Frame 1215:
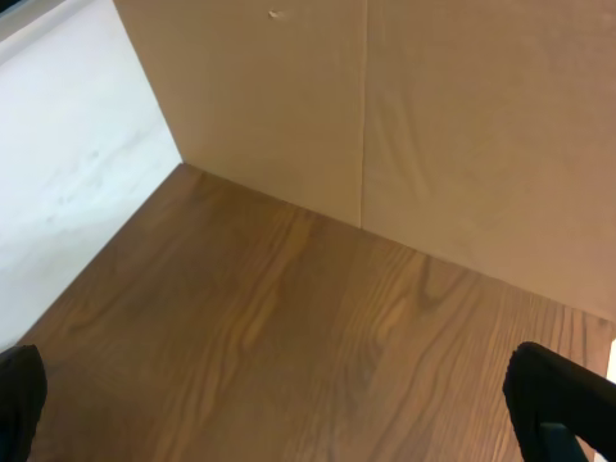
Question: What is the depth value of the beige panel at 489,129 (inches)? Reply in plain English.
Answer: Depth: 18.4 inches.

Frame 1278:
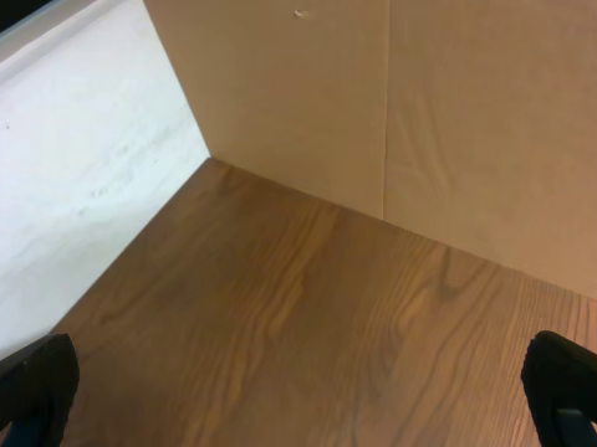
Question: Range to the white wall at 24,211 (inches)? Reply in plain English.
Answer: Depth: 23.3 inches.

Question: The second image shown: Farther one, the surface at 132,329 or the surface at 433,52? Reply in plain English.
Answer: The surface at 132,329 is farther.

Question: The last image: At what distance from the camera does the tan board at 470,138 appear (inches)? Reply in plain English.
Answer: I'd say 19.4 inches.

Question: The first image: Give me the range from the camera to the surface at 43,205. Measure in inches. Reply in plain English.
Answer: Around 24.6 inches.

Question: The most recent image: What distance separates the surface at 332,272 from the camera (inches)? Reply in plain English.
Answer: Roughly 27.1 inches from the viewpoint.

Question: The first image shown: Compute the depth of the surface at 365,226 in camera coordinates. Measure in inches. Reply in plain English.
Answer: Approximately 28.8 inches.

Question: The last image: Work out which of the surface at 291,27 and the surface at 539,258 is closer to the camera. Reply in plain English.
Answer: The surface at 291,27 is closer to the camera.

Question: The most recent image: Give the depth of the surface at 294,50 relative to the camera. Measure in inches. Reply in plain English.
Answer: About 21.0 inches from the camera.

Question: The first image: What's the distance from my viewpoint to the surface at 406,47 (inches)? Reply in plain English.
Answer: That's 17.3 inches.

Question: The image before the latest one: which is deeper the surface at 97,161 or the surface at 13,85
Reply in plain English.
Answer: Probably the surface at 97,161.

